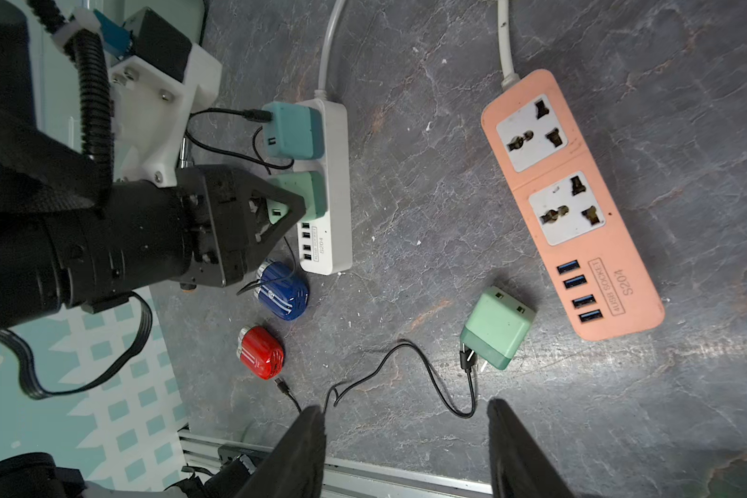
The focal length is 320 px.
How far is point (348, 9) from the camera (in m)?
0.298
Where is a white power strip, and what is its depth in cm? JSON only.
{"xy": [326, 234], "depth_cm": 32.7}
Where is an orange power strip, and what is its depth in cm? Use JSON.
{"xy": [584, 244], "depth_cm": 19.6}
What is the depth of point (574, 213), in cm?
19.6
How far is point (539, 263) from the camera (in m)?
0.241
